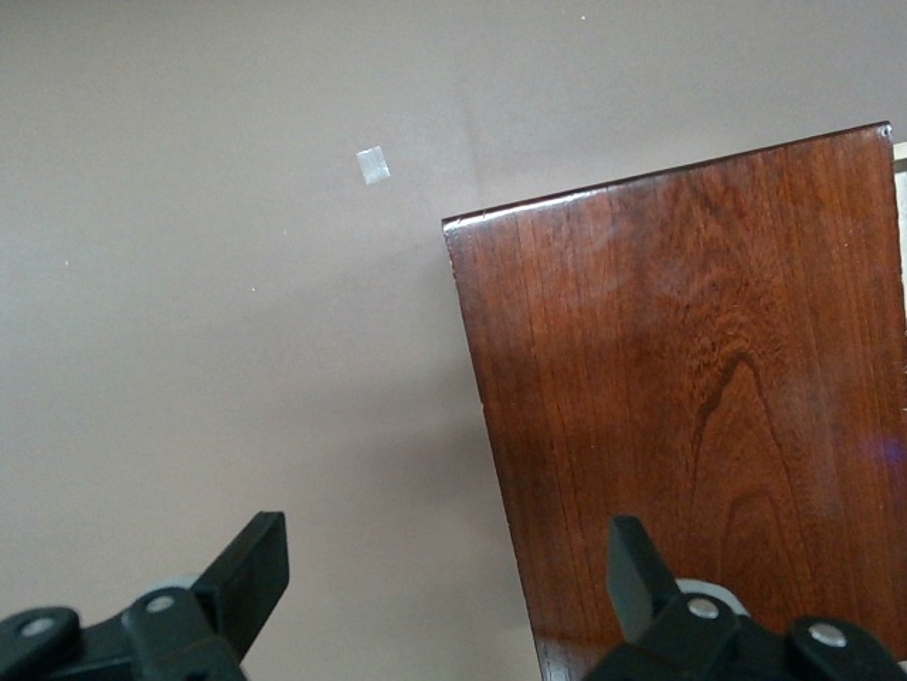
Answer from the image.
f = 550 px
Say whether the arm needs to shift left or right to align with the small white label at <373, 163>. left
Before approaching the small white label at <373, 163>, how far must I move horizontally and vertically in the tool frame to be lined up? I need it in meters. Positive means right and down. -0.069, -0.202
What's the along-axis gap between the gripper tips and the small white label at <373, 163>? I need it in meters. 0.368
